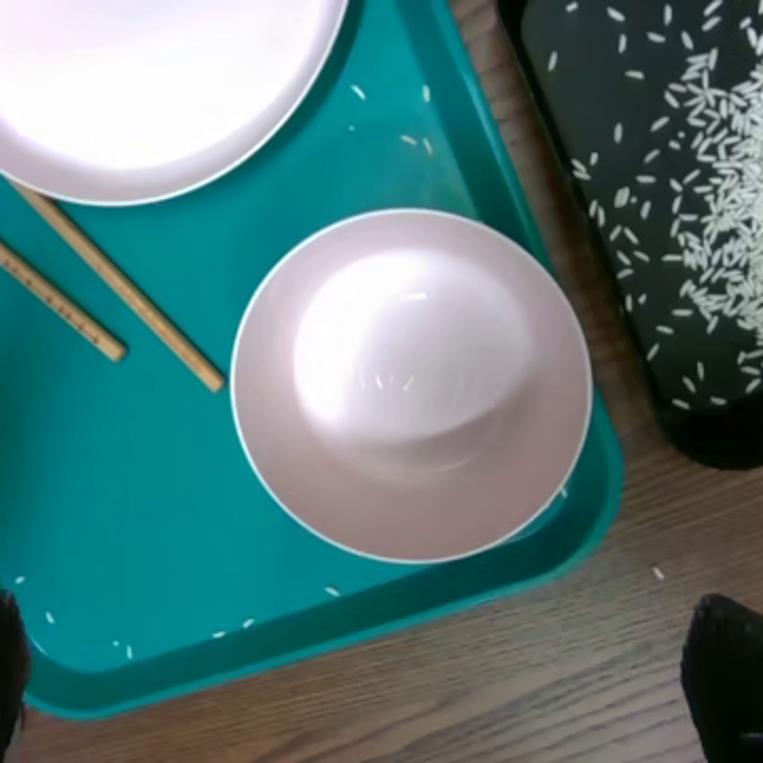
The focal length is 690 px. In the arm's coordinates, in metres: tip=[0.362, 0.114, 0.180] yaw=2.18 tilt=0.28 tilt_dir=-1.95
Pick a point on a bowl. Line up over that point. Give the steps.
Bowl: at (412, 382)
Where the gripper would land: (427, 378)
Gap right in the picture ≈ -0.006 m
Gap up in the picture ≈ -0.002 m
Picture right, in the arm's axes = (cos(yaw), sin(yaw)) = (cos(2.18), sin(2.18)) = (-0.572, 0.820)
Picture up, in the arm's axes = (-sin(yaw), cos(yaw)) = (-0.820, -0.572)
Move = gap right × picture right + gap up × picture up = -0.006 × (-0.572, 0.820) + (-0.002) × (-0.820, -0.572) = (0.005, -0.004) m
Goal = tip + move = (0.362, 0.114) + (0.005, -0.004) = (0.367, 0.110) m
Distance to move = √(0.005² + (-0.004)²) = 0.006 m
Lined up already (within 0.02 m)? 0.006 < 0.02, so yes
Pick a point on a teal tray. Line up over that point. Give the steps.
Teal tray: at (87, 501)
Where the gripper would land: (427, 378)
Gap right in the picture ≈ -0.154 m
Gap up in the picture ≈ -0.063 m
Picture right, in the arm's axes = (cos(yaw), sin(yaw)) = (cos(2.18), sin(2.18)) = (-0.572, 0.820)
Picture up, in the arm's axes = (-sin(yaw), cos(yaw)) = (-0.820, -0.572)
Move = gap right × picture right + gap up × picture up = -0.154 × (-0.572, 0.820) + (-0.063) × (-0.820, -0.572) = (0.140, -0.090) m
Goal = tip + move = (0.362, 0.114) + (0.140, -0.090) = (0.502, 0.024) m
Distance to move = √(0.140² + (-0.090)²) = 0.166 m
Lined up already (within 0.02 m)? 0.166 ≥ 0.02, so no
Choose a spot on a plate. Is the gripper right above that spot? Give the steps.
Plate: at (115, 96)
Where the gripper would land: (427, 378)
Gap right in the picture ≈ -0.127 m
Gap up in the picture ≈ 0.110 m
Picture right, in the arm's axes = (cos(yaw), sin(yaw)) = (cos(2.18), sin(2.18)) = (-0.572, 0.820)
Picture up, in the arm's axes = (-sin(yaw), cos(yaw)) = (-0.820, -0.572)
Move = gap right × picture right + gap up × picture up = -0.127 × (-0.572, 0.820) + 0.110 × (-0.820, -0.572) = (-0.018, -0.167) m
Goal = tip + move = (0.362, 0.114) + (-0.018, -0.167) = (0.344, -0.053) m
Distance to move = √((-0.018)² + (-0.167)²) = 0.168 m
Lined up (within 0.02 m)? 0.168 ≥ 0.02, so no
